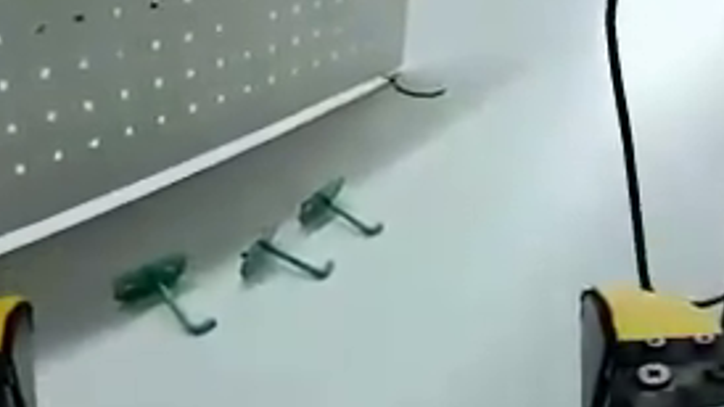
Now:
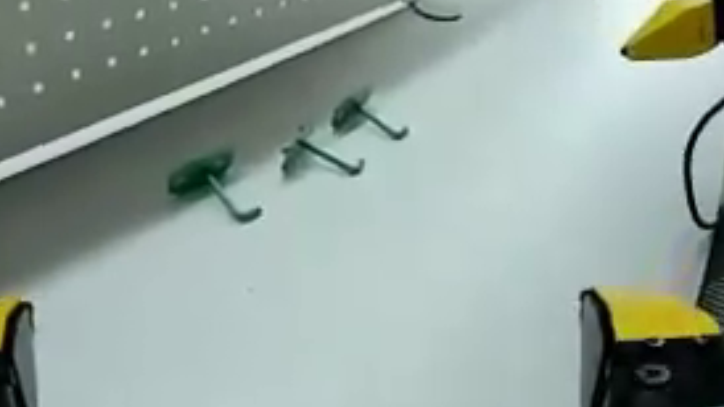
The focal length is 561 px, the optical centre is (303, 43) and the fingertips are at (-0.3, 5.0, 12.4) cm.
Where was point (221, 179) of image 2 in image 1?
[173, 287]
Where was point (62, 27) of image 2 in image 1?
[40, 107]
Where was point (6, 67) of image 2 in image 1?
out of view
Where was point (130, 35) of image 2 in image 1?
[112, 116]
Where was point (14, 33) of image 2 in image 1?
out of view
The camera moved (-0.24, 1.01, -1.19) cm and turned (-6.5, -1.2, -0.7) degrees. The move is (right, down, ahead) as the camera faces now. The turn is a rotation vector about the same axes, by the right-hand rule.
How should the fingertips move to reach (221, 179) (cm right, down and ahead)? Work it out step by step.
Same point in image 1: (173, 287)
Lens distortion: too large to triangulate
Depth by eye ≈ 32.1 cm
Right of the camera ≈ -4.8 cm
Down from the camera ≈ 8.0 cm
Offset = (right, down, depth) - fingertips = (-4.8, 8.0, 32.1) - (-0.3, 5.0, 12.4) = (-4.5, 3.0, 19.7) cm
Between the fingers? no
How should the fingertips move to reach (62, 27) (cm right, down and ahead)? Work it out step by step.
Same point in image 1: (40, 107)
Lens distortion: too large to triangulate
Depth by eye ≈ 30.6 cm
Right of the camera ≈ -14.1 cm
Down from the camera ≈ -0.9 cm
Offset = (right, down, depth) - fingertips = (-14.1, -0.9, 30.6) - (-0.3, 5.0, 12.4) = (-13.8, -5.9, 18.2) cm
Between the fingers? no
